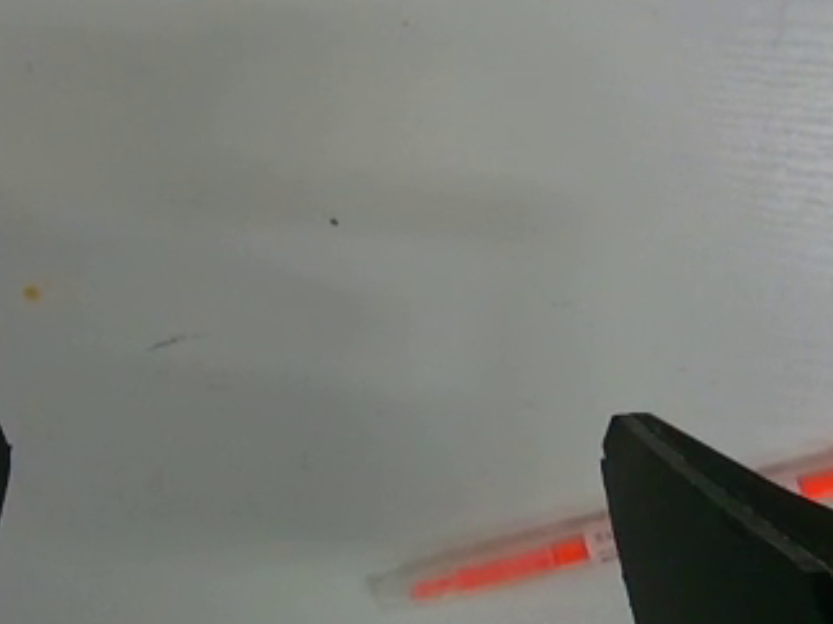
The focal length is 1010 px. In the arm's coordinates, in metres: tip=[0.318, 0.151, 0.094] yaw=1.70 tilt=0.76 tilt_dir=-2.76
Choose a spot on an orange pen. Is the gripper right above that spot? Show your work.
Orange pen: at (540, 558)
Where the gripper would land: (408, 332)
Gap right in the picture ≈ 0.032 m
Gap up in the picture ≈ -0.054 m
Picture right, in the arm's axes = (cos(yaw), sin(yaw)) = (cos(1.70), sin(1.70)) = (-0.129, 0.992)
Picture up, in the arm's axes = (-sin(yaw), cos(yaw)) = (-0.992, -0.129)
Move = gap right × picture right + gap up × picture up = 0.032 × (-0.129, 0.992) + (-0.054) × (-0.992, -0.129) = (0.049, 0.039) m
Goal = tip + move = (0.318, 0.151) + (0.049, 0.039) = (0.367, 0.190) m
Distance to move = √(0.049² + 0.039²) = 0.063 m
Lined up (within 0.02 m)? 0.063 ≥ 0.02, so no
